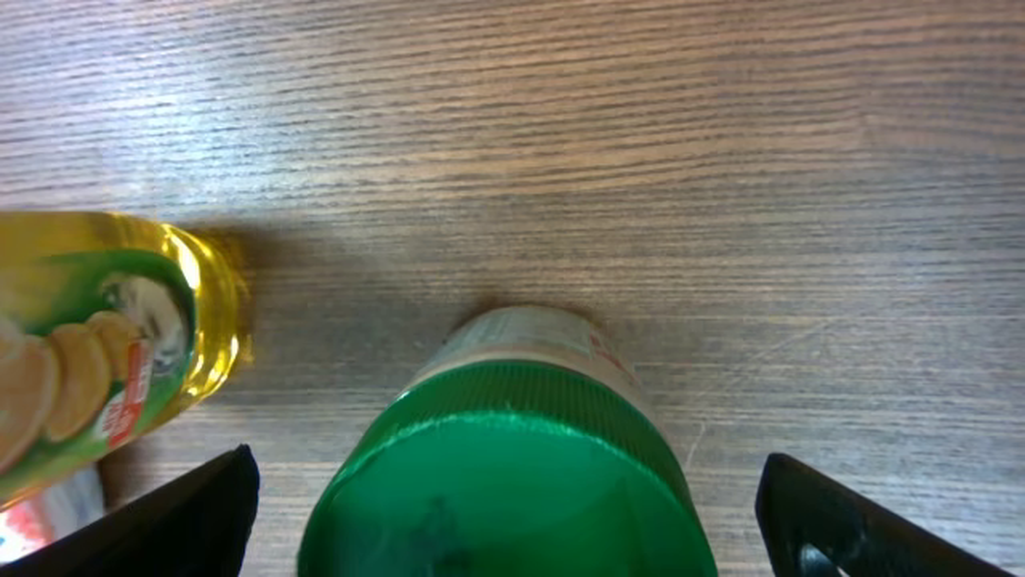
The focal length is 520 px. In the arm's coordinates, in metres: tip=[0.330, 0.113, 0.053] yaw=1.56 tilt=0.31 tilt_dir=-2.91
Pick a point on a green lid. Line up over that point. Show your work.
Green lid: pixel (510, 475)
Going straight down, the gripper lands at: (506, 478)
Offset right in the image ~ 0.002 m
Offset up in the image ~ 0.010 m
Image right, in the arm's axes = (cos(yaw), sin(yaw)) = (cos(1.56), sin(1.56)) = (0.011, 1.000)
Image up, in the arm's axes = (-sin(yaw), cos(yaw)) = (-1.000, 0.011)
Move = offset right * image right + offset up * image up = 0.002 * (0.011, 1.000) + 0.010 * (-1.000, 0.011) = (-0.010, 0.002) m
Target = tip + move = (0.330, 0.113) + (-0.010, 0.002) = (0.320, 0.115) m
Length of the move = sqrt((-0.010)**2 + 0.002**2) = 0.010 m
Lined up before the move (within 0.02 m)? 0.010 < 0.02, so yes
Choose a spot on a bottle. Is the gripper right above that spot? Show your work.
Bottle: pixel (122, 294)
Going straight down, the gripper lands at: (506, 478)
Offset right in the image ~ -0.094 m
Offset up in the image ~ 0.029 m
Image right, in the arm's axes = (cos(yaw), sin(yaw)) = (cos(1.56), sin(1.56)) = (0.011, 1.000)
Image up, in the arm's axes = (-sin(yaw), cos(yaw)) = (-1.000, 0.011)
Move = offset right * image right + offset up * image up = -0.094 * (0.011, 1.000) + 0.029 * (-1.000, 0.011) = (-0.030, -0.094) m
Target = tip + move = (0.330, 0.113) + (-0.030, -0.094) = (0.300, 0.019) m
Length of the move = sqrt((-0.030)**2 + (-0.094)**2) = 0.099 m
Lined up (within 0.02 m)? 0.099 >= 0.02, so no
